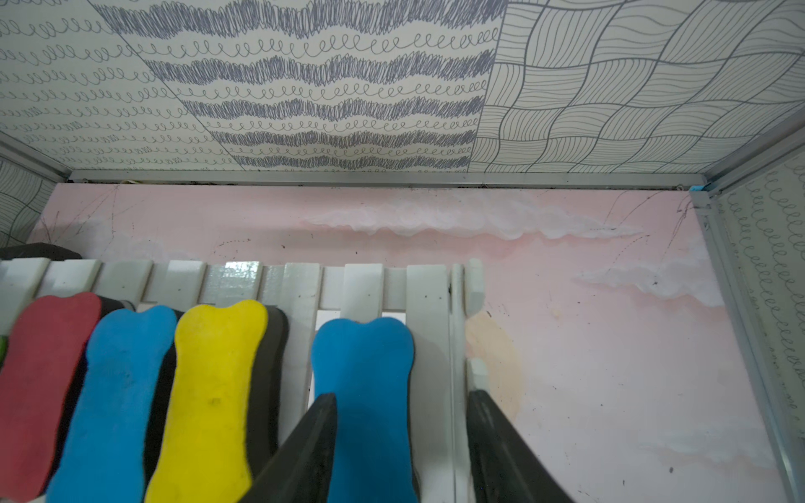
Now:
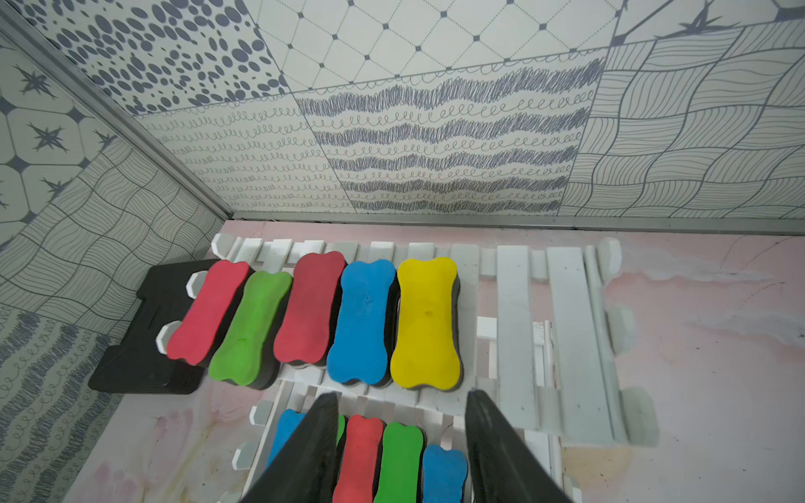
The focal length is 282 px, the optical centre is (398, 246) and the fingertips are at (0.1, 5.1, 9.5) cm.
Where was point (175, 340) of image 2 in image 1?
out of view
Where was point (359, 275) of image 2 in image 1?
[120, 335]
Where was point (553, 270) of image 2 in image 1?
[411, 300]
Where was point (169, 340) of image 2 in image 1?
out of view
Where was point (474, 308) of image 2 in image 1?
[307, 365]
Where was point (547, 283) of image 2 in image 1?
[405, 314]
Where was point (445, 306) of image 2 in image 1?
[240, 388]
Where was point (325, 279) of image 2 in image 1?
[63, 345]
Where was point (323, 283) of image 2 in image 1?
[58, 353]
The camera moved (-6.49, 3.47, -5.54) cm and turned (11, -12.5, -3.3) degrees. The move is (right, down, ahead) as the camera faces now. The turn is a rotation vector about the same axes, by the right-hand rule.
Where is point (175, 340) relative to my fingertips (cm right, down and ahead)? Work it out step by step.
In image 1: out of view, so can't triangulate
Depth by eye ≈ 19.2 cm
Right of the camera ≈ -15.2 cm
Down from the camera ≈ 6.0 cm
Offset = (right, down, depth) - fingertips = (-15.2, 6.0, 19.2) - (0.1, 5.1, 9.5) = (-15.3, 0.9, 9.7) cm
Between the fingers? no
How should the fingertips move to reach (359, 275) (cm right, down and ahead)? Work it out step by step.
In image 1: (120, 335)
Lens distortion: small
With the camera's turn undone = (120, 335) rotated by (-11, 12.5, 3.3) degrees = (202, 364)
Shift in x = 202 - 359 = -157 px
Pixels from centre = 202 - 398 = -196 px
Depth = (focal length * move right - pixels from centre * move ahead) / shift = (282 * (-6.49) - (-196) * (-5.54)) / (-157) = (-1830.18 - 1085.84) / (-157) = -2916.02 / (-157) = 18.6 cm
Right of the camera = (x - centre x) * depth / focal length = (359 - 398) * 18.6 / 282 = -2.6 cm
Down from the camera = (y - centre y) * depth / focal length = (275 - 246) * 18.6 / 282 = 1.9 cm
Offset = (right, down, depth) - fingertips = (-2.6, 1.9, 18.6) - (0.1, 5.1, 9.5) = (-2.7, -3.2, 9.1) cm
Between the fingers? no
